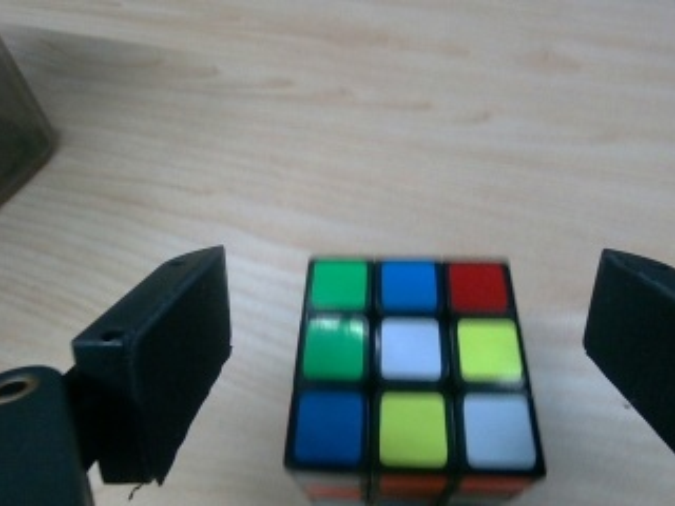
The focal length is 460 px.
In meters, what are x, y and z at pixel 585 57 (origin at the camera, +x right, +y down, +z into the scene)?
(0.152, -0.120, 0.271)

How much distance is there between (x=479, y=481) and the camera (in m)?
0.10

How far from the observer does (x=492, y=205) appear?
0.21 meters

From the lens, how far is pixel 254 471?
150 mm

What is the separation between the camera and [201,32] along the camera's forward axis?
31.7 centimetres

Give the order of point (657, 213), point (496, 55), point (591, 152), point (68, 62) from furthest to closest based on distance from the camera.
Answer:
point (68, 62) > point (496, 55) > point (591, 152) > point (657, 213)

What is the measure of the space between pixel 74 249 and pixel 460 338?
17.9 cm

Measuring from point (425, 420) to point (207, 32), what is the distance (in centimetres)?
30.5

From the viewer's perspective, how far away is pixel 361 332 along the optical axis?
0.381ft

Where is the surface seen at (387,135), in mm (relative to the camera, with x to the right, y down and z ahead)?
(27, -62, 241)

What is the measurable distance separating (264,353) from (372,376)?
75 millimetres

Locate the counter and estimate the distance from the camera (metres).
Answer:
(391,127), 0.245 metres

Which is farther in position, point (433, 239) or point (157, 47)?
point (157, 47)

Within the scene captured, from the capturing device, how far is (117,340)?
0.204ft

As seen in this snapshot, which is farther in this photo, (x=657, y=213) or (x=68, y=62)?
(x=68, y=62)

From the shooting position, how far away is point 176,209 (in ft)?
0.72

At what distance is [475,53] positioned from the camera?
0.28m

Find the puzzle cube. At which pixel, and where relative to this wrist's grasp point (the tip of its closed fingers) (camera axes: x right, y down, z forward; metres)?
[408,365], offset (0.002, 0.021, -0.002)

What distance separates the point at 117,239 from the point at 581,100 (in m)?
0.25
